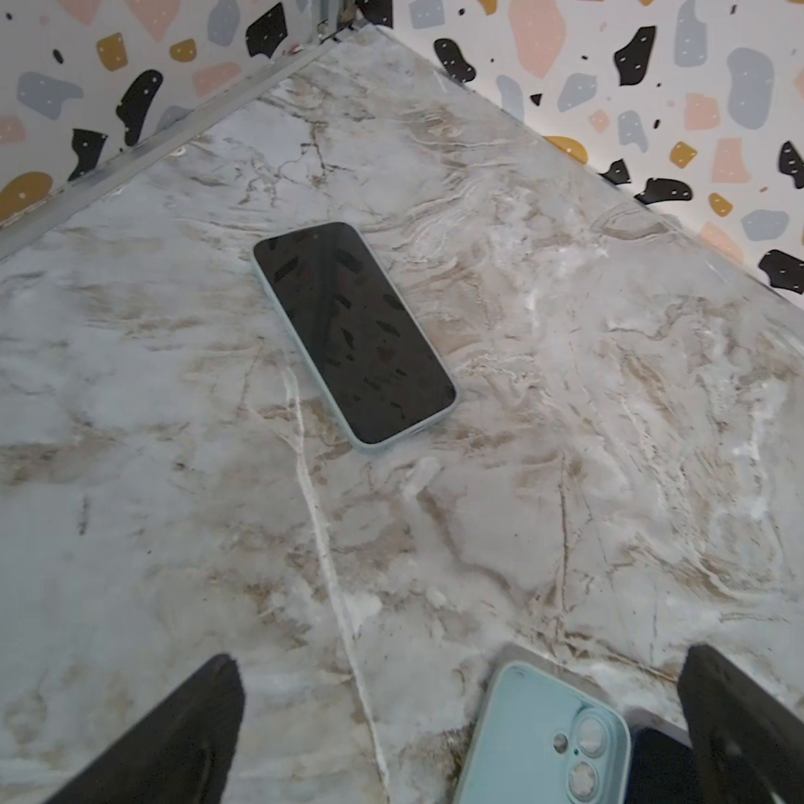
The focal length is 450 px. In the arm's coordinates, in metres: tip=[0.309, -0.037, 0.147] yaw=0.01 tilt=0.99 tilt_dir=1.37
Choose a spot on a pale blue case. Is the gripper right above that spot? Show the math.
Pale blue case: at (515, 766)
Where the gripper would land: (366, 687)
Offset right in the image ≈ 0.073 m
Offset up in the image ≈ -0.032 m
Image right, in the arm's axes = (cos(yaw), sin(yaw)) = (cos(0.01), sin(0.01)) = (1.000, 0.010)
Image up, in the arm's axes = (-sin(yaw), cos(yaw)) = (-0.010, 1.000)
Move = offset right × image right + offset up × image up = 0.073 × (1.000, 0.010) + (-0.032) × (-0.010, 1.000) = (0.073, -0.031) m
Goal = tip + move = (0.309, -0.037) + (0.073, -0.031) = (0.382, -0.068) m
Distance to move = √(0.073² + (-0.031)²) = 0.079 m
Lined up (within 0.02 m)? 0.079 ≥ 0.02, so no
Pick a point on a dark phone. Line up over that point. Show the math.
Dark phone: at (372, 356)
Where the gripper would land: (366, 687)
Offset right in the image ≈ -0.013 m
Offset up in the image ≈ 0.165 m
Image right, in the arm's axes = (cos(yaw), sin(yaw)) = (cos(0.01), sin(0.01)) = (1.000, 0.010)
Image up, in the arm's axes = (-sin(yaw), cos(yaw)) = (-0.010, 1.000)
Move = offset right × image right + offset up × image up = -0.013 × (1.000, 0.010) + 0.165 × (-0.010, 1.000) = (-0.015, 0.165) m
Goal = tip + move = (0.309, -0.037) + (-0.015, 0.165) = (0.294, 0.128) m
Distance to move = √((-0.015)² + 0.165²) = 0.166 m
Lined up before moving (within 0.02 m)? 0.166 ≥ 0.02, so no
